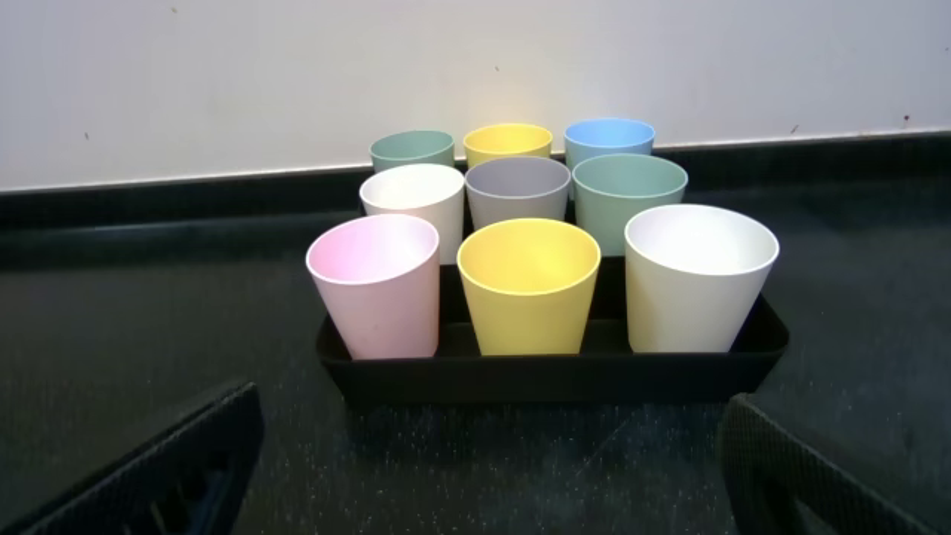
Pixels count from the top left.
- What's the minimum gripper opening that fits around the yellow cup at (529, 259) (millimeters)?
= 64
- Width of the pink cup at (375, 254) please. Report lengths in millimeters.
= 64
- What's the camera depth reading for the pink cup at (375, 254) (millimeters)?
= 295
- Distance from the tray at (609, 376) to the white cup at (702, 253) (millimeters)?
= 93
